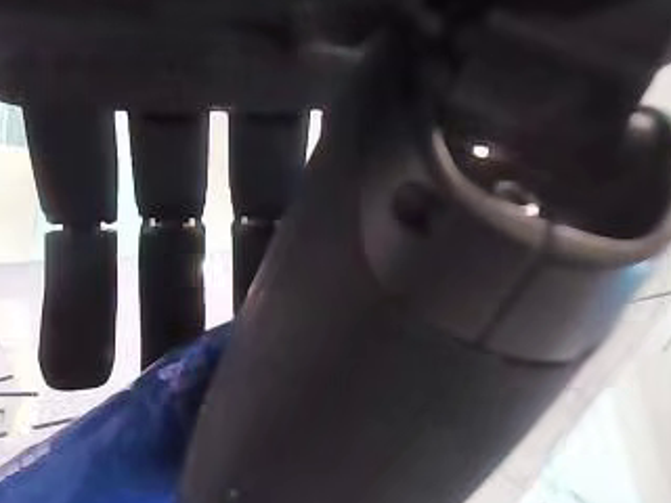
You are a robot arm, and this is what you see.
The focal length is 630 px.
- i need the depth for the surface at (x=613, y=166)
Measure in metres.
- Close to 0.059 metres.
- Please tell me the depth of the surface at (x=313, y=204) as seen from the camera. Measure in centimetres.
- I'd say 6.8 centimetres.
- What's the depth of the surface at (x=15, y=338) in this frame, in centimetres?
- Somewhere near 48.6 centimetres.
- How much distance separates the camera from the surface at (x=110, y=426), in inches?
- Roughly 4.3 inches.
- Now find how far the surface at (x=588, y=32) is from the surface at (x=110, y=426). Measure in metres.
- Best guess: 0.095 metres.
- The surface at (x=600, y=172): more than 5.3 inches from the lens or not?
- Nope.
